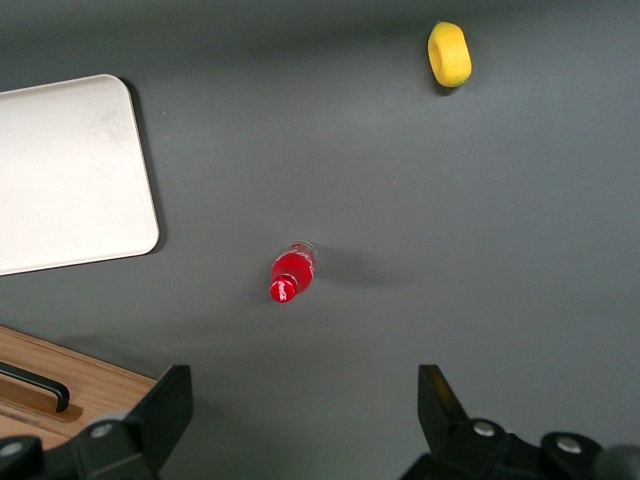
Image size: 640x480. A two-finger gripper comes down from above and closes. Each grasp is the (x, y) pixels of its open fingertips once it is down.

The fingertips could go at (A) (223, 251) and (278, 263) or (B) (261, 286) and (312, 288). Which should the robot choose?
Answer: B

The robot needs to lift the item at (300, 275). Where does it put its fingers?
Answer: [[259, 279], [314, 286]]

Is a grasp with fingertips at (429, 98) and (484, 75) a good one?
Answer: No

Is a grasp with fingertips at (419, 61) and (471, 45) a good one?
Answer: Yes

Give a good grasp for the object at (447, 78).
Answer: [[418, 69], [473, 44]]

